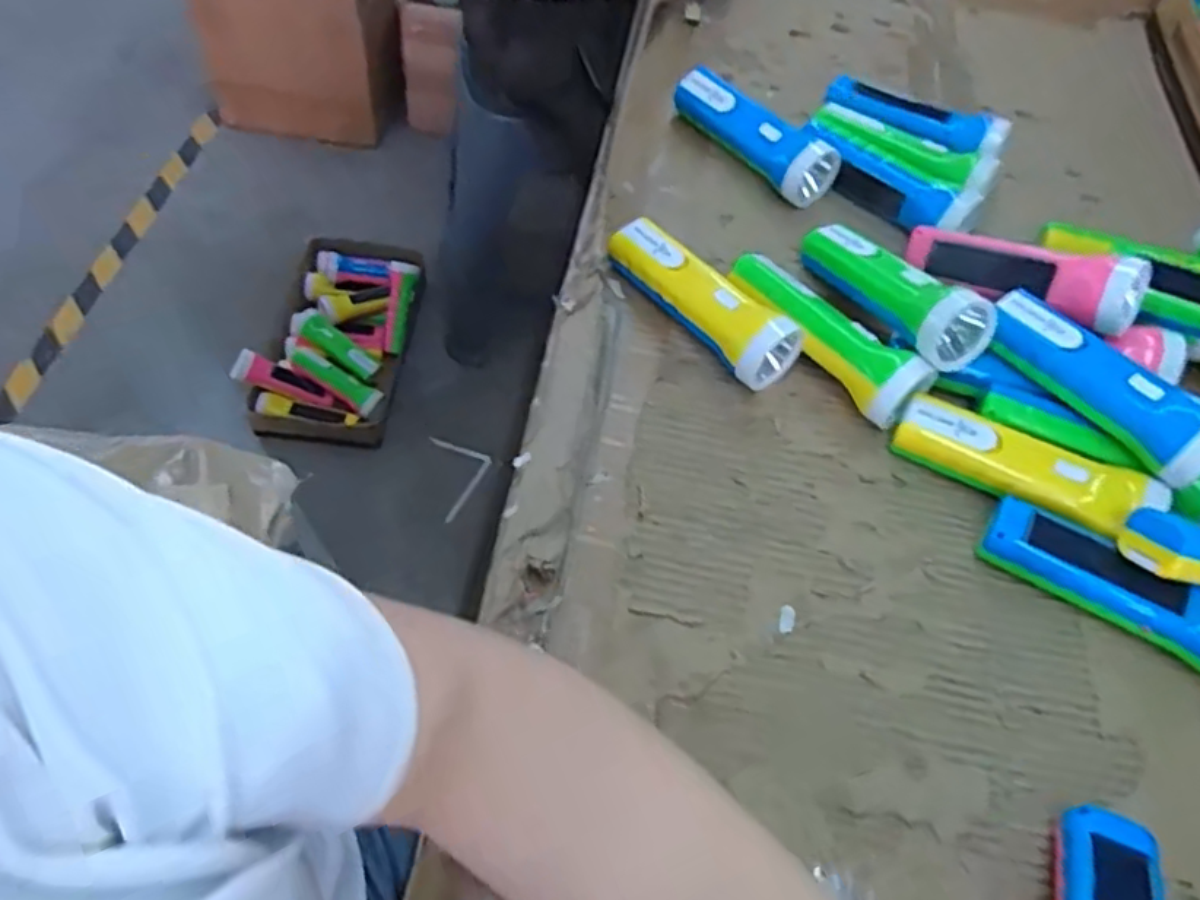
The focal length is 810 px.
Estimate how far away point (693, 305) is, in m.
0.583
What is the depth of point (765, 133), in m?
0.694
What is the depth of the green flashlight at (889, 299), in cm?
60.7
